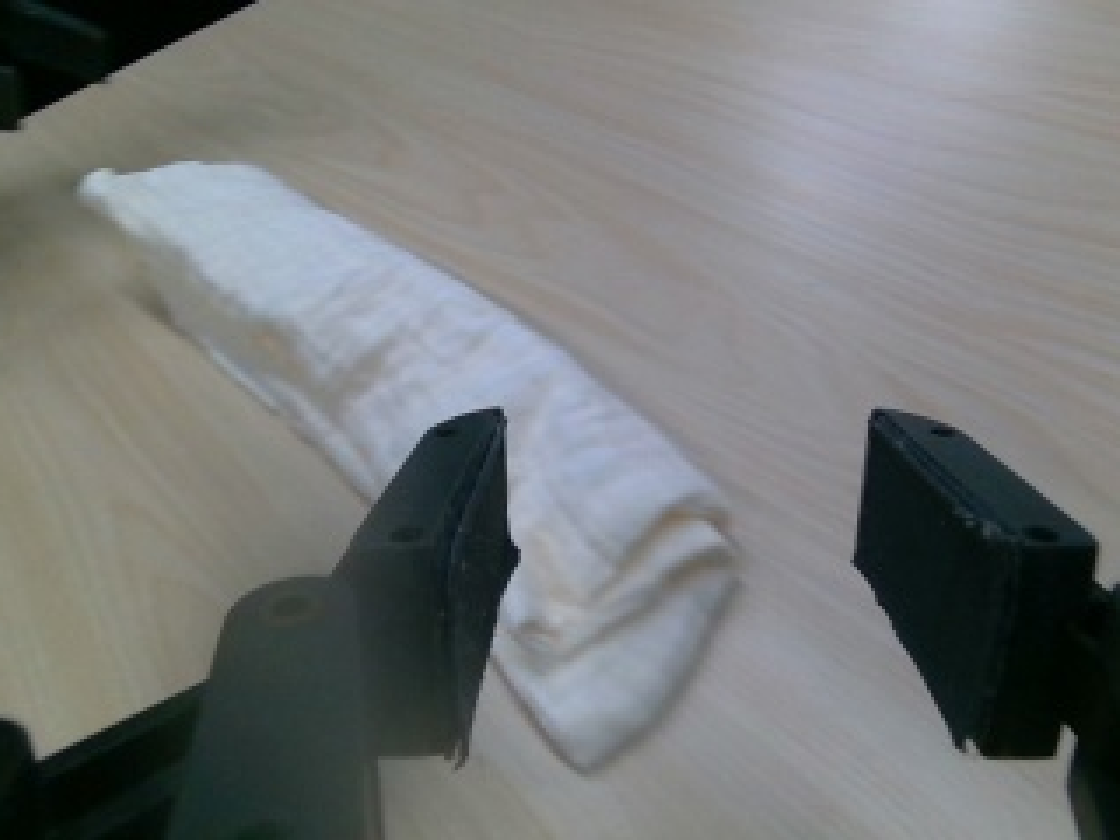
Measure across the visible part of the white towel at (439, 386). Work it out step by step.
Real size ≈ 7.4 cm
Endpoints: (343, 473), (516, 319)
Apparent size = √((516 - 343)² + (473 - 319)²) = 232 px
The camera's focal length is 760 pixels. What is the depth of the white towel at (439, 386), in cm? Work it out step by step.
Distance = focal length × real size / apparent size = 760 × 7.4 / 232 = 24.2 cm
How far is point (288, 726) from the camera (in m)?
0.056
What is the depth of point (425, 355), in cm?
25.0
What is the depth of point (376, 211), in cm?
33.2
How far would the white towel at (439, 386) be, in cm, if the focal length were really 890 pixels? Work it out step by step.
Distance = focal length × real size / apparent size = 890 × 7.4 / 232 = 28.4 cm
